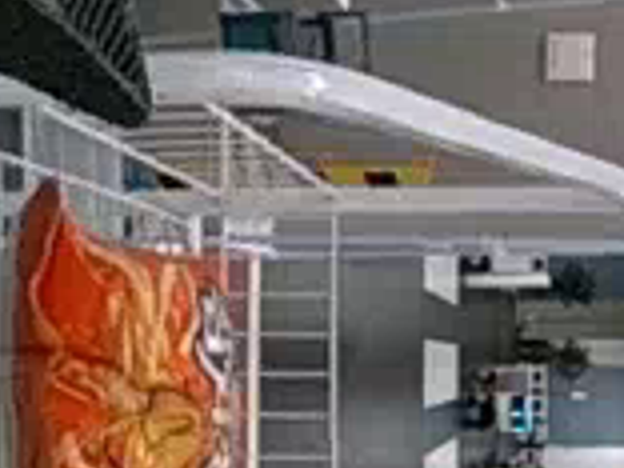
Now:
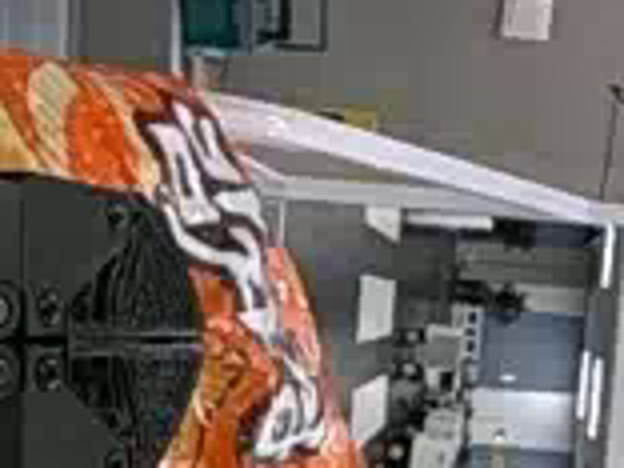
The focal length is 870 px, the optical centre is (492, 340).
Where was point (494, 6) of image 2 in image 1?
[536, 53]
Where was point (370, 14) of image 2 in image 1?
[413, 71]
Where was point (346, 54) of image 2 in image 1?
hidden
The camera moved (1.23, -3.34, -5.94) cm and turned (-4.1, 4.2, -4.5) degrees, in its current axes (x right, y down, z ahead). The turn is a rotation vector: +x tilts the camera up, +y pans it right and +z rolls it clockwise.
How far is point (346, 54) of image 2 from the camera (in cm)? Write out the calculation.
In image 1: hidden, so can't triangulate
Depth ≈ 222.7 cm
